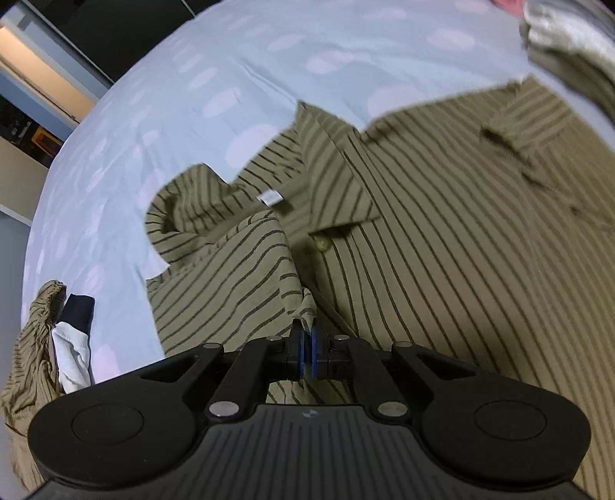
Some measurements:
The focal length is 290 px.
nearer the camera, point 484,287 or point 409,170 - Point 484,287
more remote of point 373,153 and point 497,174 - Point 373,153
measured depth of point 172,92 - 49.5 centimeters
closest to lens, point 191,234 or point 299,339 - Point 299,339
